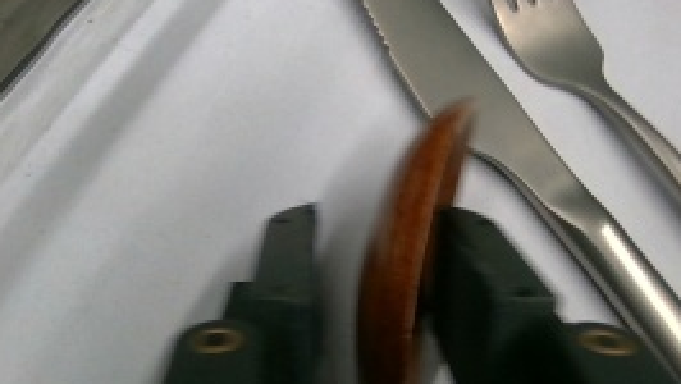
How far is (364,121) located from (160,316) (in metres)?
0.063

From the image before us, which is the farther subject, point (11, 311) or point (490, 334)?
point (11, 311)

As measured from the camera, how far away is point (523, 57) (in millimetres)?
142

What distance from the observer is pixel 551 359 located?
2.67 inches

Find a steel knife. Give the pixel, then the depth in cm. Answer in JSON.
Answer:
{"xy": [474, 103], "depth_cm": 13.0}

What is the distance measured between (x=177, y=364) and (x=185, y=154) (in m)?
0.070

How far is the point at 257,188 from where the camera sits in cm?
12.2

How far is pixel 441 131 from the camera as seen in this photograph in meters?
0.100

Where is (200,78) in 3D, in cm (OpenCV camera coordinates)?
(-3.3, -2.7, 13.3)

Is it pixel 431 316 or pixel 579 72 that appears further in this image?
pixel 579 72

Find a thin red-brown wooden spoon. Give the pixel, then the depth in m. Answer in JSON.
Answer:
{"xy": [400, 295], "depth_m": 0.085}

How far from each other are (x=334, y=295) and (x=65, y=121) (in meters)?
0.075

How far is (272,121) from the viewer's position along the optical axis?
5.11 inches

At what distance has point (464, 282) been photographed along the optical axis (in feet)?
0.269

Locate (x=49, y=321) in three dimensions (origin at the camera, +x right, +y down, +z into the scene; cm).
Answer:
(-5.7, 2.5, 10.6)

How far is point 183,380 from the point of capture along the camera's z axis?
60 millimetres

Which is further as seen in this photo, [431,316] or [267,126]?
[267,126]

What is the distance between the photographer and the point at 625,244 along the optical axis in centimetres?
11.7

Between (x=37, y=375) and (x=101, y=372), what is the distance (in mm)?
12

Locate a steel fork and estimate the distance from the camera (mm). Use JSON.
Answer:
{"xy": [579, 52], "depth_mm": 143}
